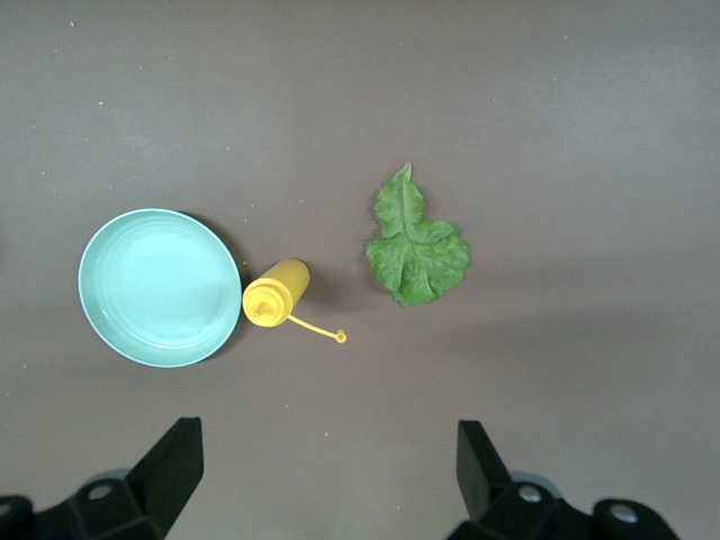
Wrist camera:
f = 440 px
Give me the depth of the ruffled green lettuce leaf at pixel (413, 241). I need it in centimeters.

The depth is 52.9 centimeters.

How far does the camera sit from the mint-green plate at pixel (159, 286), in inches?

Roughly 21.5 inches from the viewpoint.

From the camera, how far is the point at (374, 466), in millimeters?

I'd say 601 millimeters.

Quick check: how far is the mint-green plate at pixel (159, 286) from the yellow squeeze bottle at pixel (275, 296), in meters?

approx 0.229 meters

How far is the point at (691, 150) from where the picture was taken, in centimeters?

About 52.0 centimeters from the camera.

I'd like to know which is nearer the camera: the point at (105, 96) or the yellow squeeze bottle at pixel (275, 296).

The yellow squeeze bottle at pixel (275, 296) is the nearer one.

